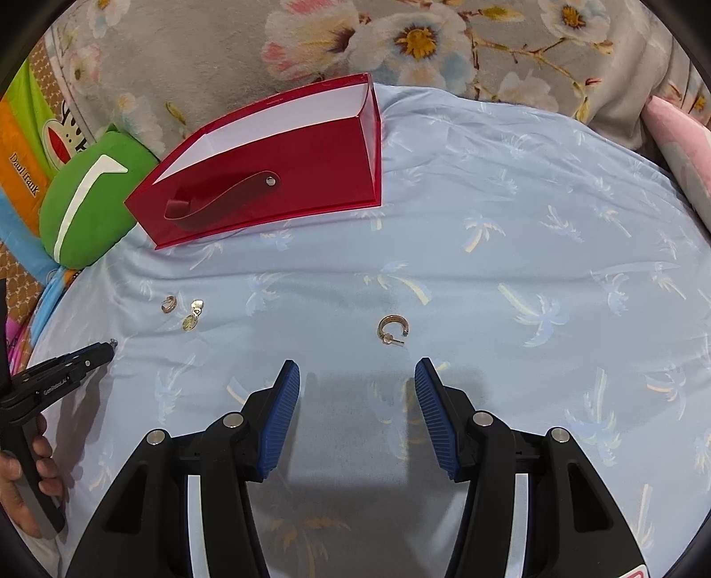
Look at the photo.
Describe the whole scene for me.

A pale blue sheet with a palm tree pattern is spread out, with a few small pieces of gold-coloured jewellery lying on it and a red open container with a strap handle behind them. Cushions and a floral fabric surround the back and sides. Black gripper jaws with blue pads reach in from the bottom, and a hand holds another black tool at the left.

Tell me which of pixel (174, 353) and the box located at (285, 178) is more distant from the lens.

the box located at (285, 178)

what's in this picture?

A gripper's view of a patterned bed-like surface with small jewellery pieces, a red container and some cushions, plus a hand holding a black tool at the left.

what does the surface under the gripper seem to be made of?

It looks like soft fabric, probably a bedsheet.

